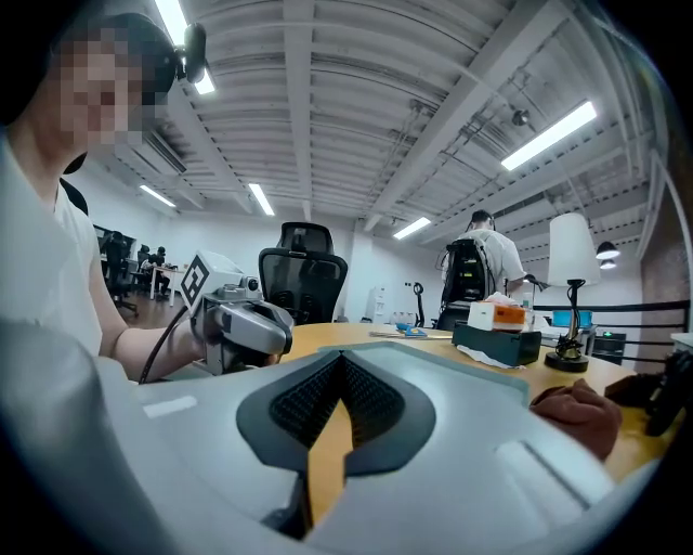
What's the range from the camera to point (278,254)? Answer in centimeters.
88.1
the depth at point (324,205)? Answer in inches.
151.7
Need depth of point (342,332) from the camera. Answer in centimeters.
54.9
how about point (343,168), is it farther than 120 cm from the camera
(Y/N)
Y
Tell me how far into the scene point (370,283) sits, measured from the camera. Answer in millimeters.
4367
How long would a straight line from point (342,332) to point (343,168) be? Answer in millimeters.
2803
